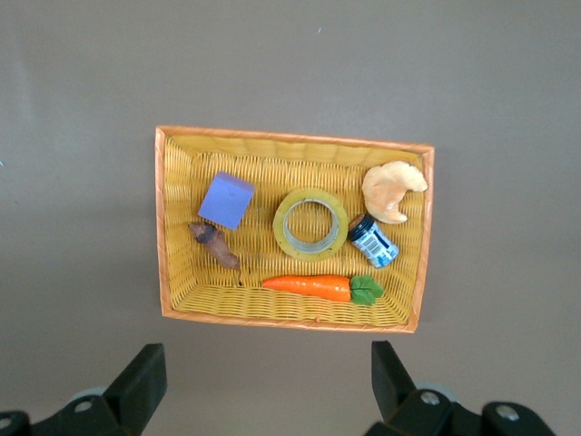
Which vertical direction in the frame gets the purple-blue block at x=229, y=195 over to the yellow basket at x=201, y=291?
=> Down.
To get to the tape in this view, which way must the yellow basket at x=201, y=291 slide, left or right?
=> Right.
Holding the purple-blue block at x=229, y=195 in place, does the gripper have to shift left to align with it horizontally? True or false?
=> True.
